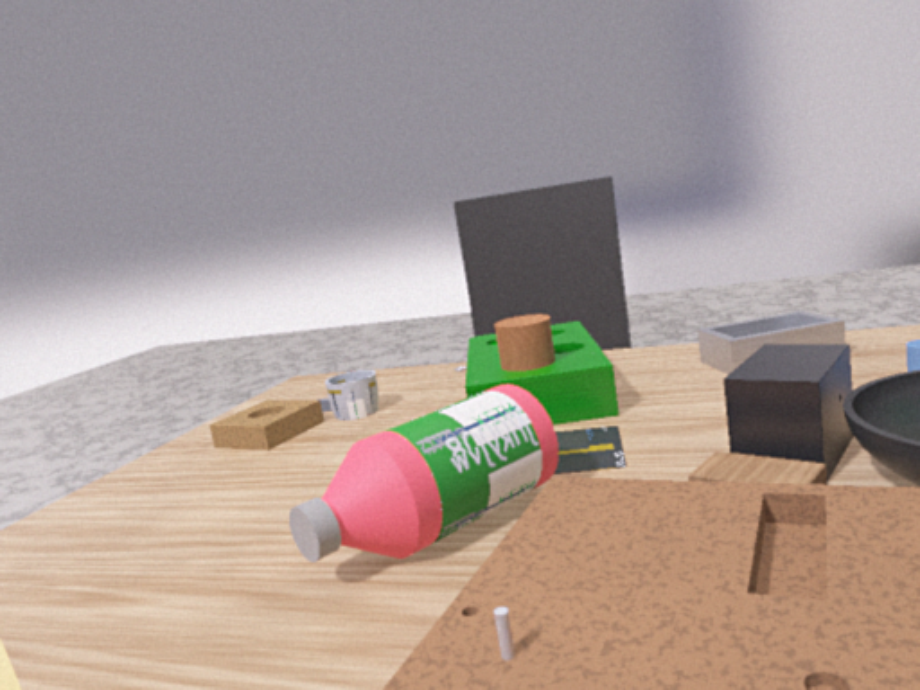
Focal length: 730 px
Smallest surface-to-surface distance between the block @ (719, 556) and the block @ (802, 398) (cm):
5.7 centimeters
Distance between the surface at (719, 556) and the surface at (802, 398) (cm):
14.3 centimeters
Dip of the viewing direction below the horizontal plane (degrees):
11°
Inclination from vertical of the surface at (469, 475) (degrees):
10°
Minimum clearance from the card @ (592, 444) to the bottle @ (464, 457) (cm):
2.1 centimeters
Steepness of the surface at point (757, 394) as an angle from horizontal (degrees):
90°
